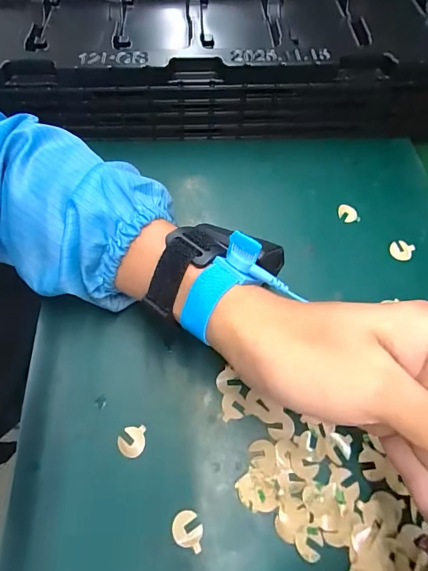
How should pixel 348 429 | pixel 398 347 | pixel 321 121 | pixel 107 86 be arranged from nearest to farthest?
pixel 398 347, pixel 348 429, pixel 107 86, pixel 321 121

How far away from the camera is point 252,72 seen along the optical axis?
313 mm

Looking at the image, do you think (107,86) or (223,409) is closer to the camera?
(223,409)

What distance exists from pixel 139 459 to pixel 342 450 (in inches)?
5.20

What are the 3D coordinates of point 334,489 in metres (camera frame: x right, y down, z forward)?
(0.072, 0.121, 0.268)

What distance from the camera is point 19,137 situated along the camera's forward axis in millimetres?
259

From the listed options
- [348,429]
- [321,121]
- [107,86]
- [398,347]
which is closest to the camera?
[398,347]

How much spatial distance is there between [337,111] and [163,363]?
288 millimetres

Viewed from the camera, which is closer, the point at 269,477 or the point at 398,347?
the point at 398,347

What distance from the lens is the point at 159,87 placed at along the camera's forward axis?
318 millimetres

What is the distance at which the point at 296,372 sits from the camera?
0.612ft

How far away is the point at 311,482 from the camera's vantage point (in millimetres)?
268

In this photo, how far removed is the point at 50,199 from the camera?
0.26 meters

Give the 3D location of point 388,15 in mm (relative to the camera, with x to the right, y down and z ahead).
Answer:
(194, -302, 389)

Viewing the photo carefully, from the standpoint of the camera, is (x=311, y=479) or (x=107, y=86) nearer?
(x=311, y=479)

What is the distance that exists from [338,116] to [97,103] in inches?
9.47

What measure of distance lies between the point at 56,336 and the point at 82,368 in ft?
0.11

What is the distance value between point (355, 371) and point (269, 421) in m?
0.12

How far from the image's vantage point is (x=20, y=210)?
26.0 cm

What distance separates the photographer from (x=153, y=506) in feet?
0.85

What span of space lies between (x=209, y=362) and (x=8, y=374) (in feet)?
0.87

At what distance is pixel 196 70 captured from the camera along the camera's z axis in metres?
0.32

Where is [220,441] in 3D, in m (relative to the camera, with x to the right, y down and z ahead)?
(0.002, 0.099, 0.274)
